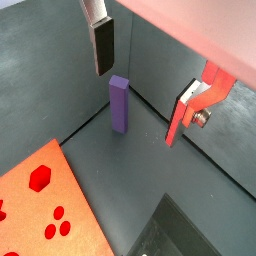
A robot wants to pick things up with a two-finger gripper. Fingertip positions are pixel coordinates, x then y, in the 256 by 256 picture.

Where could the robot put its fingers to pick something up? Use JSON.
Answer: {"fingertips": [[106, 95], [132, 100]]}

